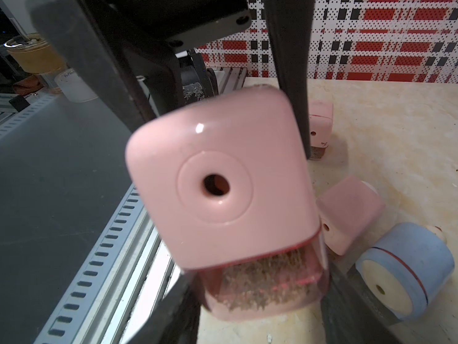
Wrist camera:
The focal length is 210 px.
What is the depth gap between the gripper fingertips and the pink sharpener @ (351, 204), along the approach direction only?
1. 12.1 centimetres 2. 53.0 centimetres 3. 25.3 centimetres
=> 1
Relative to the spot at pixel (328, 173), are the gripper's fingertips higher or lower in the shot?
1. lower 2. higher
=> 1
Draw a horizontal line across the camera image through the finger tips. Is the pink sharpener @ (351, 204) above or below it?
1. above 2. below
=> 1
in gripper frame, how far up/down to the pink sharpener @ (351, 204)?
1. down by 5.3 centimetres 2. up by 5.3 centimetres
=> 1
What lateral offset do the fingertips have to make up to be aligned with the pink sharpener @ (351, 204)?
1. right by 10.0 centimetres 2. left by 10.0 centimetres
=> 1
